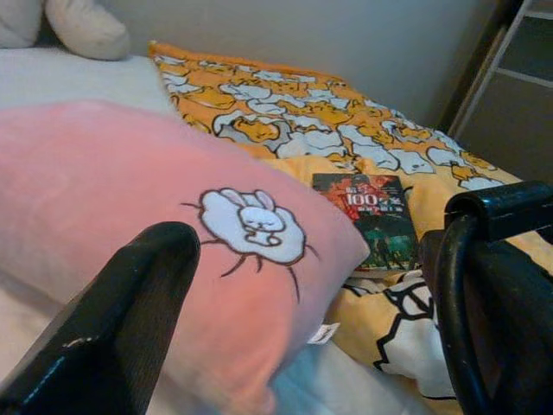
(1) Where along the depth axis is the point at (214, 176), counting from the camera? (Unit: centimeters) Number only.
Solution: 28.7
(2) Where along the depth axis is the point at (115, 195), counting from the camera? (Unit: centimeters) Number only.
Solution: 25.8
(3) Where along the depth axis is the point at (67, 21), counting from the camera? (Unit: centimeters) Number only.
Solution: 95.1
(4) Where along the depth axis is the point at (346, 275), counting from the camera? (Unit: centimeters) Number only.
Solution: 32.1
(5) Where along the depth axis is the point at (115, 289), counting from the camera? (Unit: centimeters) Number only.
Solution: 6.5
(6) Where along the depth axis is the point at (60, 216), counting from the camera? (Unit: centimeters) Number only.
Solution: 25.5
